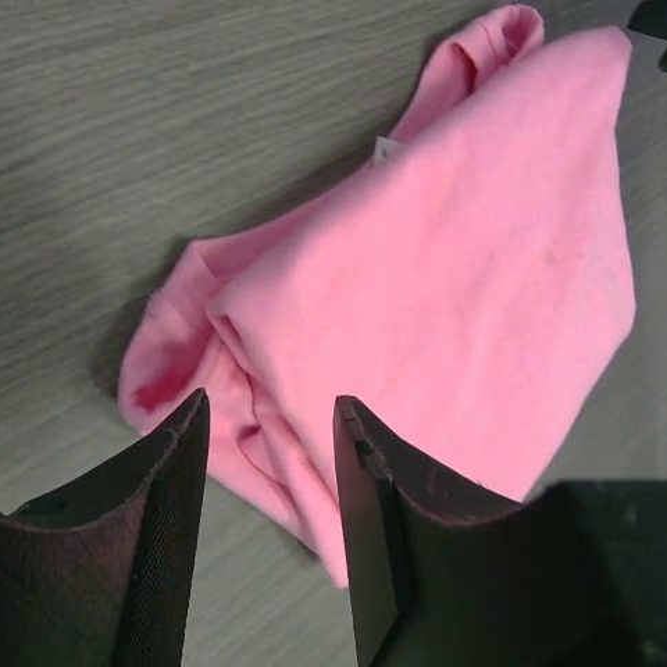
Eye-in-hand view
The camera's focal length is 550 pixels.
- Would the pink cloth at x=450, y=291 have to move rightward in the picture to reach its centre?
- no
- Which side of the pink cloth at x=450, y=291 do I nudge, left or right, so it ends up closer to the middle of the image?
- right
